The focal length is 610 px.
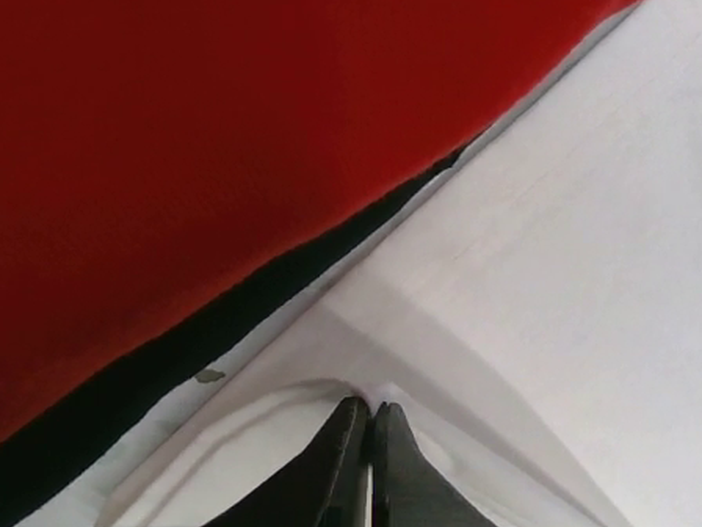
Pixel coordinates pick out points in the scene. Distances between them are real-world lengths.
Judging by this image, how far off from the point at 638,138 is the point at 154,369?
0.15 meters

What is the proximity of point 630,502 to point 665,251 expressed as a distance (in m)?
0.11

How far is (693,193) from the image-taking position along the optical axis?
0.19 meters

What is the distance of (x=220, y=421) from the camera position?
185 mm

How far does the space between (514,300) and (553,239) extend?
2.2 cm

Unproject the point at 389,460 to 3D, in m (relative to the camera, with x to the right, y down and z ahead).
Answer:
(0.006, 0.033, 0.100)

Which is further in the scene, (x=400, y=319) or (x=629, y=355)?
(x=629, y=355)

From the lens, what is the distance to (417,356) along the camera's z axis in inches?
7.45

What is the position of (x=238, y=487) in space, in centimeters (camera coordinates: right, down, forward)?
(-3.6, 7.2, 19.5)

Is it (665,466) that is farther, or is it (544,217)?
(665,466)

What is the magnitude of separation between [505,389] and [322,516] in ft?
0.44

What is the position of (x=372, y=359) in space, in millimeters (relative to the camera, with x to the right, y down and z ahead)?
(7, 30, 187)

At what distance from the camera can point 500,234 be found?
7.05 inches

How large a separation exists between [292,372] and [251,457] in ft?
0.11

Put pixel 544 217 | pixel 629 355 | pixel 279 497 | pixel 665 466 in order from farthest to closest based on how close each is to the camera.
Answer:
1. pixel 665 466
2. pixel 629 355
3. pixel 544 217
4. pixel 279 497

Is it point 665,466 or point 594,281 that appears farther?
point 665,466

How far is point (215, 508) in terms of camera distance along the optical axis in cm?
19.7

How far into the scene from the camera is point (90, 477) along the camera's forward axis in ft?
0.60

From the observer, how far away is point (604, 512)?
0.23 metres

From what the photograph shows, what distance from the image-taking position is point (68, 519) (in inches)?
7.40

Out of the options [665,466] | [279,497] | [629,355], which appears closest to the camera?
[279,497]

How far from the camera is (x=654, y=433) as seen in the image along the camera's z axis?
0.731 ft

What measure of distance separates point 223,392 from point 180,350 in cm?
8.3
